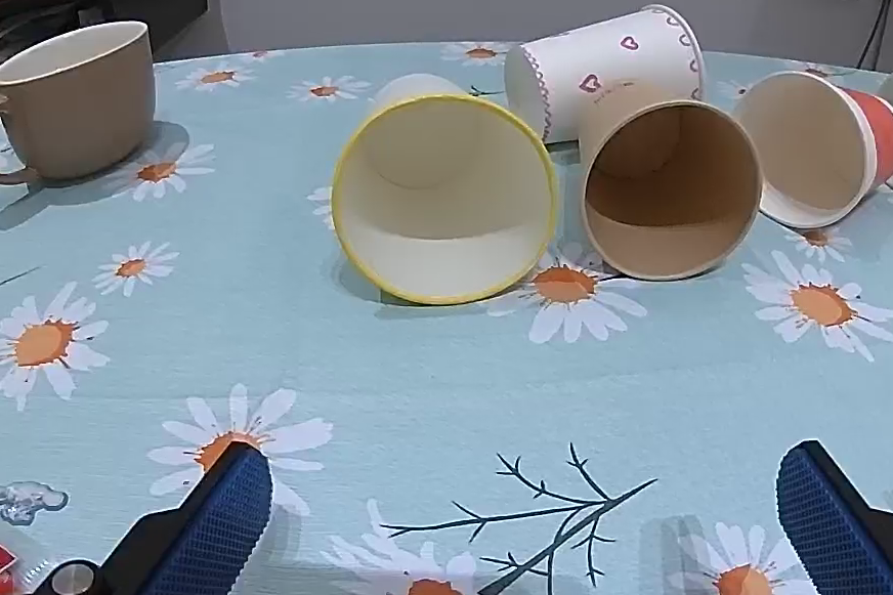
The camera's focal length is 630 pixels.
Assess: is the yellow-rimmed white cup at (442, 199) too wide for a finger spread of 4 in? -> No
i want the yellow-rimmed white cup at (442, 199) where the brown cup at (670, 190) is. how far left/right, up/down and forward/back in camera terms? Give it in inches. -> Right: 3.8 in; up: 0.3 in; forward: 1.6 in
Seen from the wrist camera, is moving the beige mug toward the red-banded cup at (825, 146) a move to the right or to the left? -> Right
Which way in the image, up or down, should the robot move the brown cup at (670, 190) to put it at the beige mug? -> Up
